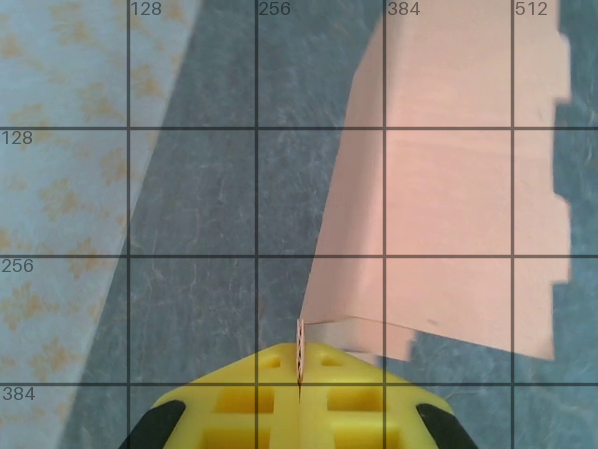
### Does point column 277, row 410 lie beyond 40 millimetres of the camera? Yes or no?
yes

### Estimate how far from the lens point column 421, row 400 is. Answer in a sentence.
As far as I can tell, point column 421, row 400 is 64 millimetres from the camera.

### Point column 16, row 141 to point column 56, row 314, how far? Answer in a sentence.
The estimated distance from point column 56, row 314 to point column 16, row 141 is 233 millimetres.

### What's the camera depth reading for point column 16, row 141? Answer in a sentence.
The distance from the camera to point column 16, row 141 is 432 millimetres.

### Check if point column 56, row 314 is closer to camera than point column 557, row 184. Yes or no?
no

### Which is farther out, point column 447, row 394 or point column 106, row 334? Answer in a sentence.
Looking at point column 447, row 394 and point column 106, row 334, the one further back is point column 106, row 334.

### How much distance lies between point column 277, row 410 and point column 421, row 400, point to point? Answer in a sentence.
A string stretched from point column 277, row 410 to point column 421, row 400 would measure 25 millimetres.

